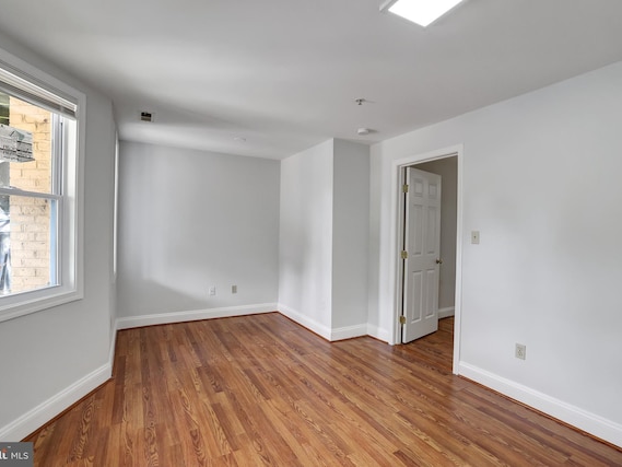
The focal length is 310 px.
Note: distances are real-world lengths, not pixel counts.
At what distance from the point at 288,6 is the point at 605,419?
3.08 m

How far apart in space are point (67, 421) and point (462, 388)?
299cm

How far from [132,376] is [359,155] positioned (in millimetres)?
3318

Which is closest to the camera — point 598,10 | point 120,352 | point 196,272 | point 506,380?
point 598,10

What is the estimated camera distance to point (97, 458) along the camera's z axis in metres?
1.74

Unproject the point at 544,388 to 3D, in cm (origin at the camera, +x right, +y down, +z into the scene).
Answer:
(172, 114, 232)

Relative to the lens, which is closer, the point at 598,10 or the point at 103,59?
the point at 598,10

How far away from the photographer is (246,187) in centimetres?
473

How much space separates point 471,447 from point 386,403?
63cm

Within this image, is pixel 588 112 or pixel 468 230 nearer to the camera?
pixel 588 112

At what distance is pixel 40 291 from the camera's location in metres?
2.09

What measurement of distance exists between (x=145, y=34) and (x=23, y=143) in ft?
3.59

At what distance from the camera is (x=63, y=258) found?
2270 millimetres

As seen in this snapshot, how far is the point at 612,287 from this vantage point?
6.59 ft

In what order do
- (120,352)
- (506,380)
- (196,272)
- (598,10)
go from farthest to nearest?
(196,272) → (120,352) → (506,380) → (598,10)

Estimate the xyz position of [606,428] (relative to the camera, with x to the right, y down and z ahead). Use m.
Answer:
(1.88, 1.24, 2.00)

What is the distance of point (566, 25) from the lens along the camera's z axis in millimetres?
1617

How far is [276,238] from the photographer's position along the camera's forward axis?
498 cm

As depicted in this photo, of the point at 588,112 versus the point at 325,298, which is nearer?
the point at 588,112

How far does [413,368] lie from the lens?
304 centimetres

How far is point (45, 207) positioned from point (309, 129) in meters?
2.42

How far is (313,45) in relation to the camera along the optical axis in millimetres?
1816

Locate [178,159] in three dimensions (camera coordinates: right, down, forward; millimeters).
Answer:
(-1814, -1018, 4239)
